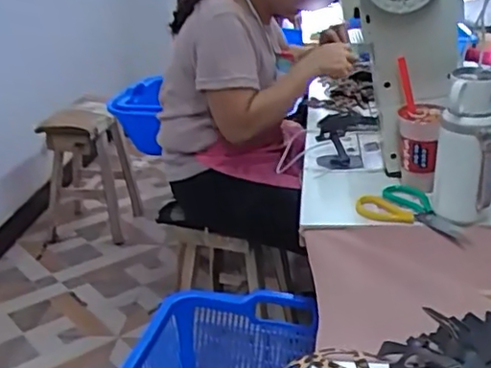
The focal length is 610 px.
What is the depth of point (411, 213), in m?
0.939
